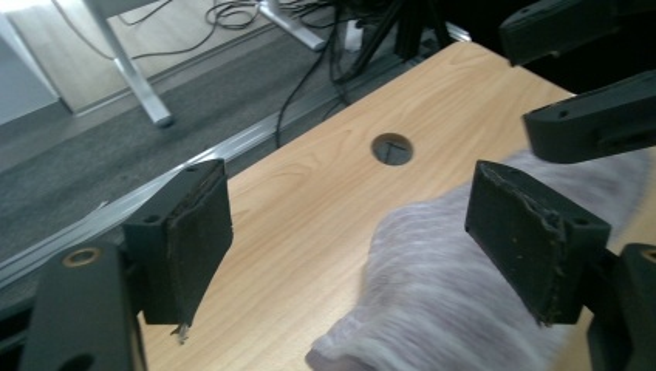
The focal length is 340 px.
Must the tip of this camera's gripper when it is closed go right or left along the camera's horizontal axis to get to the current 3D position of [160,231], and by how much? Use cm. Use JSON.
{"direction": "left", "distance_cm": 4.3}

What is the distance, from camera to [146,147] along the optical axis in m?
1.223

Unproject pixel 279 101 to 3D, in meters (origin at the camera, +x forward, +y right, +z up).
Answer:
(1.378, -0.200, 0.347)

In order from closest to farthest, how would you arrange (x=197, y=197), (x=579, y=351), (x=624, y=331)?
(x=624, y=331) < (x=197, y=197) < (x=579, y=351)

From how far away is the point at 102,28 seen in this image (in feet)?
4.064

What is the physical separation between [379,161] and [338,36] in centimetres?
145.0

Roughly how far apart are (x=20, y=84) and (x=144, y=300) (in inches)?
60.05

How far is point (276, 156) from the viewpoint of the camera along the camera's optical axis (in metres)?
0.385

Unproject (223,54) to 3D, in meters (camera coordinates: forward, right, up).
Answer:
(1.556, -0.486, 0.609)

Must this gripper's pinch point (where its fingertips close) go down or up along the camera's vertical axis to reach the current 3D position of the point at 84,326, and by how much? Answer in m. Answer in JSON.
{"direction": "down", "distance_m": 0.019}

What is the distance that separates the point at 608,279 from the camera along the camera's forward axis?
0.064 m

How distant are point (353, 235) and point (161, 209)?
0.867 ft

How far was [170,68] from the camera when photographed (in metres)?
1.495

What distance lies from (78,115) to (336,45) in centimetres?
113.3

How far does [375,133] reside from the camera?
40.3cm

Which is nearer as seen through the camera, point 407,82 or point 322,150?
point 322,150

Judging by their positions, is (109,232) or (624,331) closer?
(624,331)

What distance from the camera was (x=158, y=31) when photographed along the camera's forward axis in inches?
65.57

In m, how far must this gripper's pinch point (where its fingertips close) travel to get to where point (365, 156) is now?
0.275

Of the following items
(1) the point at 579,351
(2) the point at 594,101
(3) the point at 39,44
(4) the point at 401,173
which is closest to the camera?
(2) the point at 594,101

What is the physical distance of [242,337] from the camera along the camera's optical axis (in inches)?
10.82

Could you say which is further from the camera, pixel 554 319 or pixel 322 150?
pixel 322 150

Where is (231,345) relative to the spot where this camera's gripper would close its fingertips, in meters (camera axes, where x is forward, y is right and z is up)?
(0.160, -0.088, -0.128)

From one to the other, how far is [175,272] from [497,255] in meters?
0.083

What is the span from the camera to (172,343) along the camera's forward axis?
27.2 cm

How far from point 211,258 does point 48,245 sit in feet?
4.012

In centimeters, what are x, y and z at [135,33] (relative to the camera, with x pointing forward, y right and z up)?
(164.8, -95.4, 75.6)
